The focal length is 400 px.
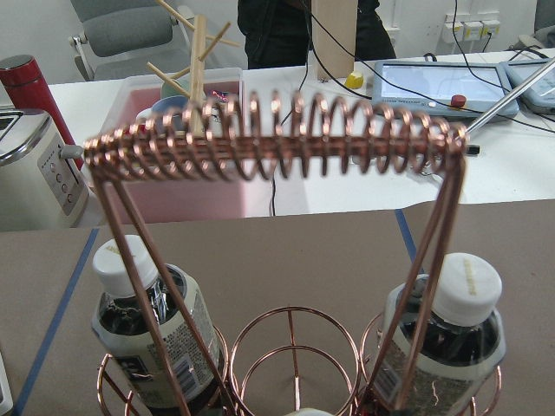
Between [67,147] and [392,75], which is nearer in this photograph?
[67,147]

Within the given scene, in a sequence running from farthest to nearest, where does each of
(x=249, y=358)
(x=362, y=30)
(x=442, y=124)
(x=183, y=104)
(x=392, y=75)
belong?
(x=362, y=30)
(x=392, y=75)
(x=183, y=104)
(x=249, y=358)
(x=442, y=124)

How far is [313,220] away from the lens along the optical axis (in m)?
0.523

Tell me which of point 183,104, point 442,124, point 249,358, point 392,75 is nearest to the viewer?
point 442,124

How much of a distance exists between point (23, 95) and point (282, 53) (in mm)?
799

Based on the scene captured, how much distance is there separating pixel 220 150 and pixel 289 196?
2.051 feet

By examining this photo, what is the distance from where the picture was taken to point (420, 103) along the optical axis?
86.1cm

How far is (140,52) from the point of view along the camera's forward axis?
211.6 centimetres

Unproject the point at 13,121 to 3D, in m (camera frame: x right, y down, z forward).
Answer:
(-0.393, -0.132, 0.597)

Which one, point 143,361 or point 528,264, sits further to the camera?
point 528,264

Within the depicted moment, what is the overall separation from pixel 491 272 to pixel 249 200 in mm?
550

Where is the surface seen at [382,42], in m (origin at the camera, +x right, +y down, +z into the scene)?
(0.322, -0.514, 1.237)

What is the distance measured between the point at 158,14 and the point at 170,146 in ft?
7.242

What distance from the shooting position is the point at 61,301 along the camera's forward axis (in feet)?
1.495

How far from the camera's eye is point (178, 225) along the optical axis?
53.4 centimetres

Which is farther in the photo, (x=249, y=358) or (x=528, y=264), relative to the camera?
(x=528, y=264)

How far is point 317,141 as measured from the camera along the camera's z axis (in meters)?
0.092

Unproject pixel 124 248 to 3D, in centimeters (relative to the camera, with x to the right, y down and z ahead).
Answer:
(-4.4, 1.1, 11.5)

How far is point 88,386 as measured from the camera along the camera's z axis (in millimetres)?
381

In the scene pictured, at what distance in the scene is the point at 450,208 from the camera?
103 mm

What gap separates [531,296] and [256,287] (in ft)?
0.956

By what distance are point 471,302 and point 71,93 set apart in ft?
3.791

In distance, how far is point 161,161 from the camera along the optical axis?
94mm
